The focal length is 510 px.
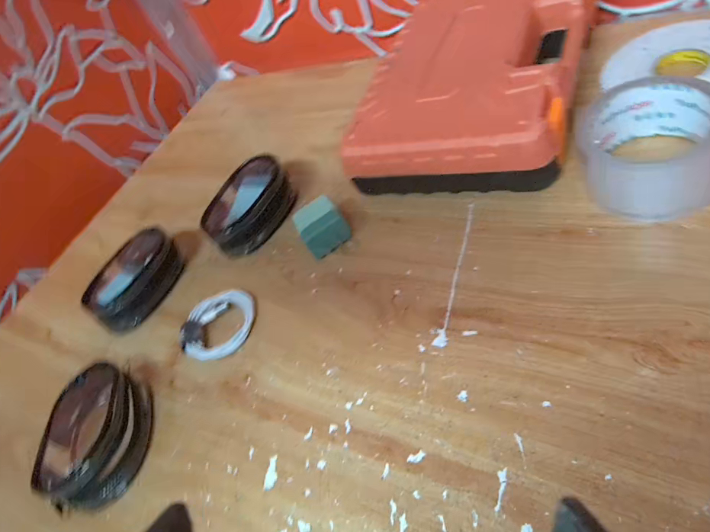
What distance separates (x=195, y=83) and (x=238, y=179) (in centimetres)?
43.2

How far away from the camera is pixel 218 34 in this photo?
82.1cm

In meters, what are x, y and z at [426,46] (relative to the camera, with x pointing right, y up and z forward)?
(0.072, 0.206, 0.500)

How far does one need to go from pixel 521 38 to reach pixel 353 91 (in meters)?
0.246

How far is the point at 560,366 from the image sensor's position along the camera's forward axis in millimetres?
308

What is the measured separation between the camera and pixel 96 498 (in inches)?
15.27

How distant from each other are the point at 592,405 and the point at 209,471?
0.260 meters

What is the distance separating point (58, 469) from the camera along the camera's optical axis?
38.5 centimetres

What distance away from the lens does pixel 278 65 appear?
81.1 centimetres

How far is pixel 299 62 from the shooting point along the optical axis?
78.5 centimetres

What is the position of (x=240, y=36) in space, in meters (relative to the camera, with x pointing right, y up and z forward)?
(-0.180, 0.341, 0.802)

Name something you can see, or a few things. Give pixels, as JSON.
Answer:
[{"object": "clear tape roll", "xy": [659, 146]}]

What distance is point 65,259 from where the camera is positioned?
0.682 meters

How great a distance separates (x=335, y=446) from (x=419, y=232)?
17.6 cm

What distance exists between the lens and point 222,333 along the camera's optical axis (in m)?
0.459

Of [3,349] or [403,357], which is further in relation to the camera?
[3,349]

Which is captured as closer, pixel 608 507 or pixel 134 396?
pixel 608 507

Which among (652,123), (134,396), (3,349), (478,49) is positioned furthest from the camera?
(3,349)
